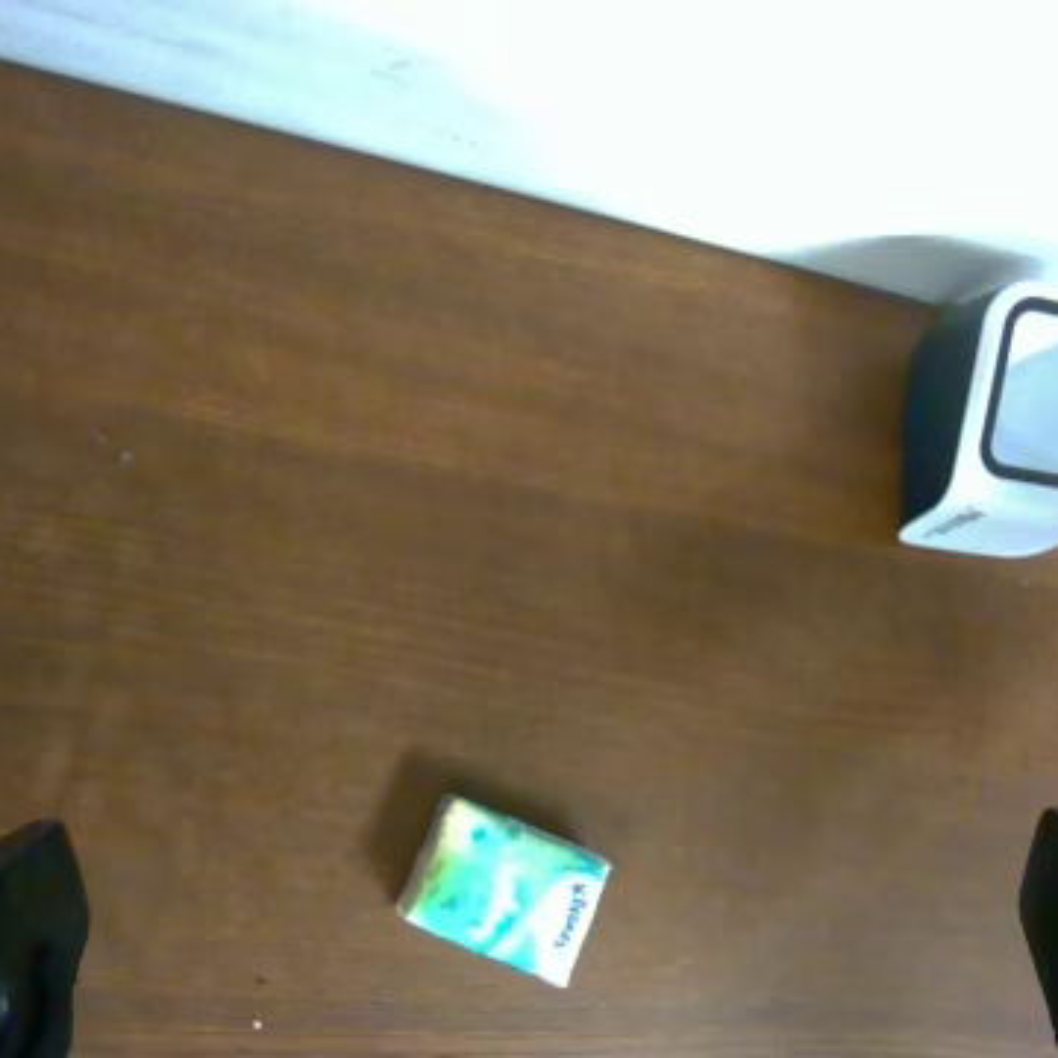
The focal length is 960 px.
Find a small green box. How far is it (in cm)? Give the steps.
Position in the image: (504, 891)
Edges: (421, 855), (589, 924)
Apparent size = √((589 − 421)² + (924 − 855)²) = 182 px
Actual size ≈ 7.5 cm
Depth = focal length × actual size ÷ apparent size = 960 × 7.5 ÷ 182 = 39.6 cm
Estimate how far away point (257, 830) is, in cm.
39.7
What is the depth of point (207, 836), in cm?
39.2
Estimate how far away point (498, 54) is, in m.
0.40
